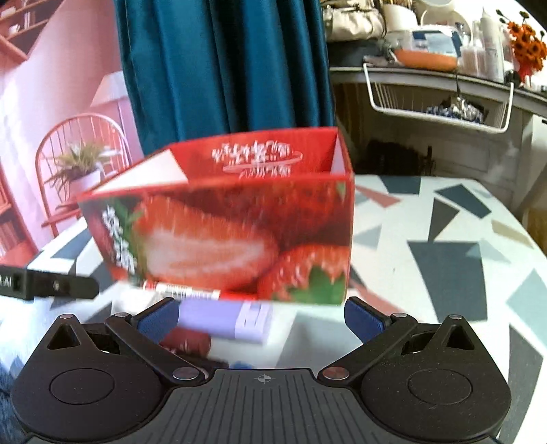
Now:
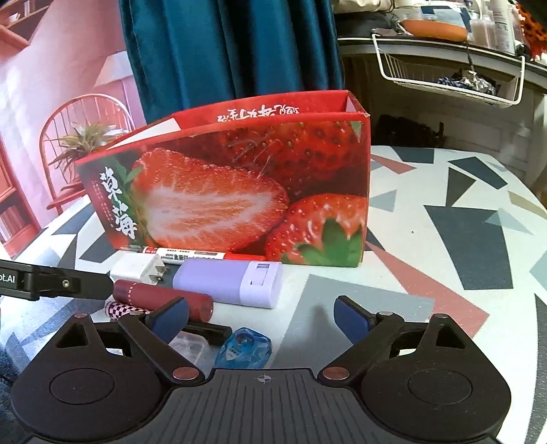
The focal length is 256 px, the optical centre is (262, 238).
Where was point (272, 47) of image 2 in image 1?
[266, 78]
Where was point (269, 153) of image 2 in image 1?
[262, 209]
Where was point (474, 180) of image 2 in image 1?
[458, 210]
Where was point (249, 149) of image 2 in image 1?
[243, 205]
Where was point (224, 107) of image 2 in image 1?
[218, 141]
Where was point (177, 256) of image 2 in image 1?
[176, 293]
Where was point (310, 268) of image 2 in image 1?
[298, 307]
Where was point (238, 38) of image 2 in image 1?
[233, 67]
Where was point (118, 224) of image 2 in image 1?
[119, 259]
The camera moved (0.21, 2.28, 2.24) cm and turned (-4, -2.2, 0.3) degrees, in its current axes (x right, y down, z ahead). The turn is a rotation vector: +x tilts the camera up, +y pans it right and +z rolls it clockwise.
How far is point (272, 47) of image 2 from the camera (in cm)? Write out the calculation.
Match in image 1: (266, 78)
Lens distortion: too large to triangulate
Depth by eye: about 41.7 cm
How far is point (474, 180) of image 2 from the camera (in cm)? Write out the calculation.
Match in image 1: (458, 210)
Lens distortion: too large to triangulate
Depth by eye: about 29.8 cm
